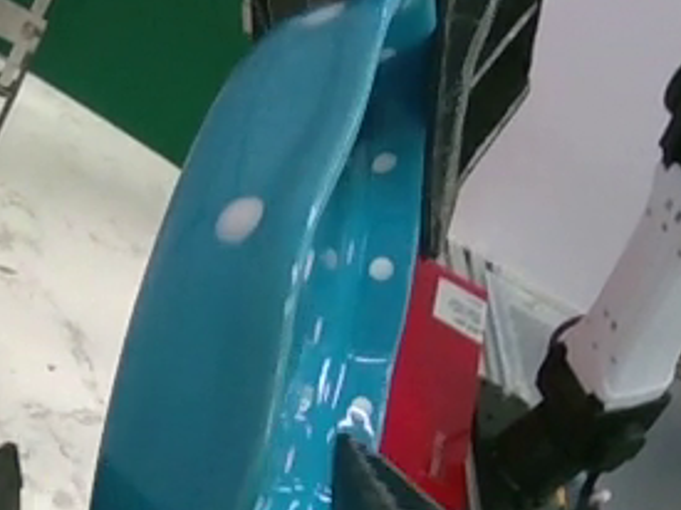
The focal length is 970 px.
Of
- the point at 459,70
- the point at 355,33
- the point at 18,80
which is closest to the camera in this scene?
the point at 355,33

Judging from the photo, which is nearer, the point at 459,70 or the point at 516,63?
the point at 459,70

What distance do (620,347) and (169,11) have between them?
0.422m

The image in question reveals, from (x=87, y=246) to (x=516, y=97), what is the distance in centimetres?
48.3

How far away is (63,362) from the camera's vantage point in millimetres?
603

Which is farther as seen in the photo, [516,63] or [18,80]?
[18,80]

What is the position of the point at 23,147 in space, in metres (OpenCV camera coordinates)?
(-0.244, -0.084, 0.731)

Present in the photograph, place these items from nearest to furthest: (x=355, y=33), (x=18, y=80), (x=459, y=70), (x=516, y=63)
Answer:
(x=355, y=33) < (x=459, y=70) < (x=516, y=63) < (x=18, y=80)

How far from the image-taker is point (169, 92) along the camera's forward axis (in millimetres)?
813

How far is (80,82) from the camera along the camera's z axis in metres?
0.810

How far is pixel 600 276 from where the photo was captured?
1101mm

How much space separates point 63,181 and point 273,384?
0.646m

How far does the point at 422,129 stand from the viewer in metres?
0.219

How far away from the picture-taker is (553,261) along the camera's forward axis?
108.8 cm

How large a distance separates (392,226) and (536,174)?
2.737 feet

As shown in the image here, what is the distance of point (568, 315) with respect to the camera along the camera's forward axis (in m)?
1.105

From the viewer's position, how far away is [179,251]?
13.5 centimetres

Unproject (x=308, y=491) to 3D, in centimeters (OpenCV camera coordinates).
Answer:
(-0.6, 4.4, 17.8)

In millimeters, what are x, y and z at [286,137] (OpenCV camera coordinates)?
(-8, -16, 139)

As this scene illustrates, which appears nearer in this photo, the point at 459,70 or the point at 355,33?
the point at 355,33

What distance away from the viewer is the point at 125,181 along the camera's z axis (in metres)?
0.782

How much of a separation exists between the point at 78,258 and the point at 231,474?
588 millimetres

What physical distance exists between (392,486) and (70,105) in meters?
0.744
